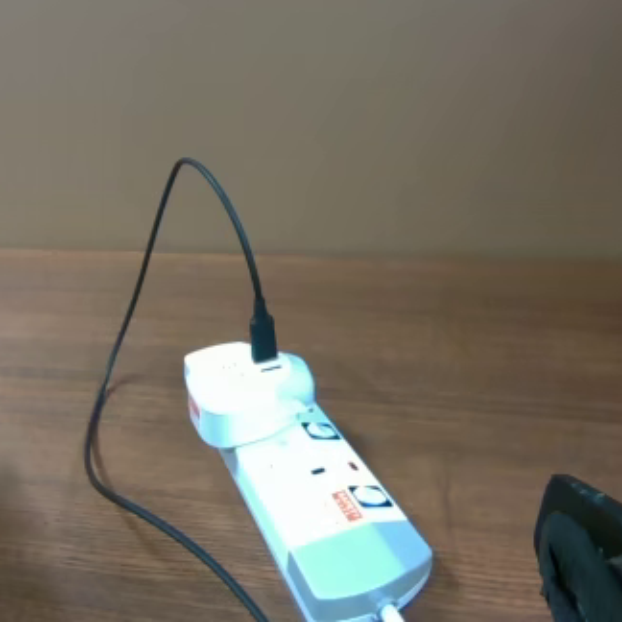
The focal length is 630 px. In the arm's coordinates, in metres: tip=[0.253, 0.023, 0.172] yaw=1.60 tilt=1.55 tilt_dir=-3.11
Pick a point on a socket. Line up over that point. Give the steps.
Socket: pixel (325, 503)
Where the gripper would land: below the picture
Gap right in the picture ≈ 0.038 m
Gap up in the picture ≈ 0.155 m
Picture right, in the arm's axes = (cos(yaw), sin(yaw)) = (cos(1.60), sin(1.60)) = (-0.029, 1.000)
Picture up, in the arm's axes = (-sin(yaw), cos(yaw)) = (-1.000, -0.029)
Move = gap right × picture right + gap up × picture up = 0.038 × (-0.029, 1.000) + 0.155 × (-1.000, -0.029) = (-0.156, 0.034) m
New position = tip + move = (0.253, 0.023) + (-0.156, 0.034) = (0.097, 0.057) m
Length of the move = √((-0.156)² + 0.034²) = 0.160 m
Lined up already (within 0.02 m)? 0.160 ≥ 0.02, so no
